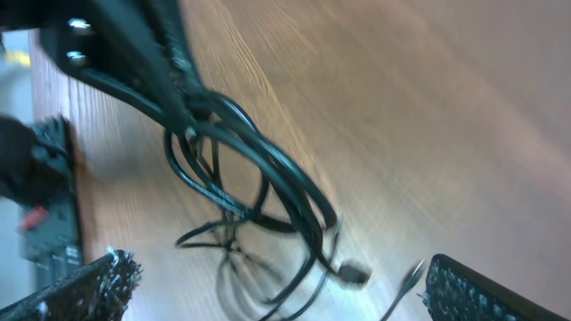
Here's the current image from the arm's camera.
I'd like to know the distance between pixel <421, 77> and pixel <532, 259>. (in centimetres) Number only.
34.0

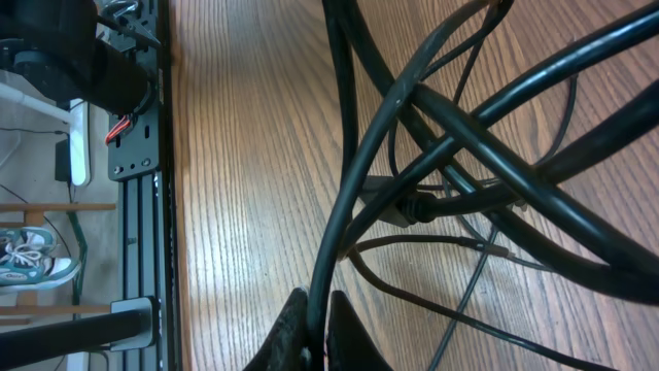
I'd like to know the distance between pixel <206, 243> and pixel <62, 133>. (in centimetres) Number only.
164.8

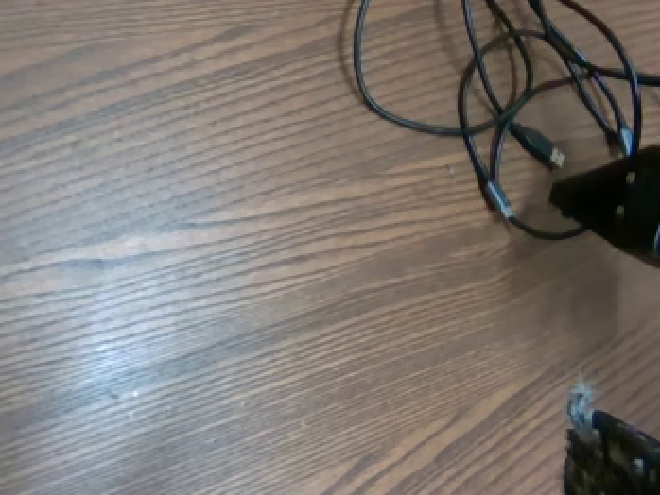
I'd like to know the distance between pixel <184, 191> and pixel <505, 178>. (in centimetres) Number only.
24.4

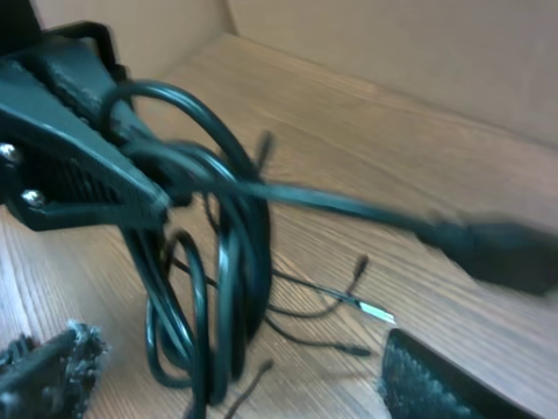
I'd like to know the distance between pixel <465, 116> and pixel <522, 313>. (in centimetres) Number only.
32.7

